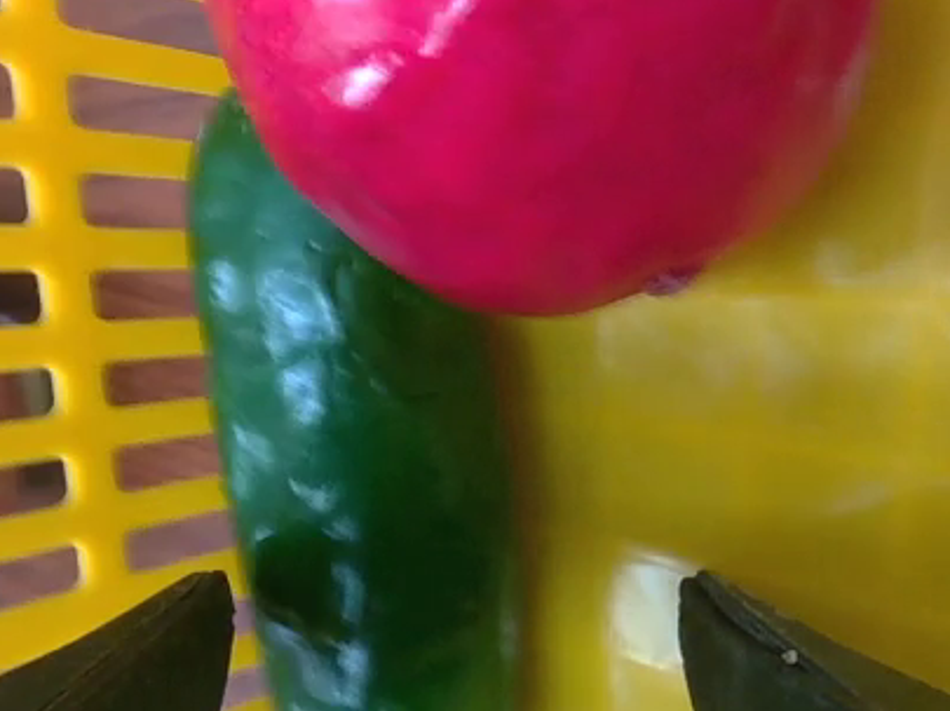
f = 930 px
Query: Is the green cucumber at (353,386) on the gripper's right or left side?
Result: left
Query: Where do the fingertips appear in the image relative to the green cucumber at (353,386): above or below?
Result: below
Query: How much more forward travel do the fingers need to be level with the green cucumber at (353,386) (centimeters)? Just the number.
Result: 1.3
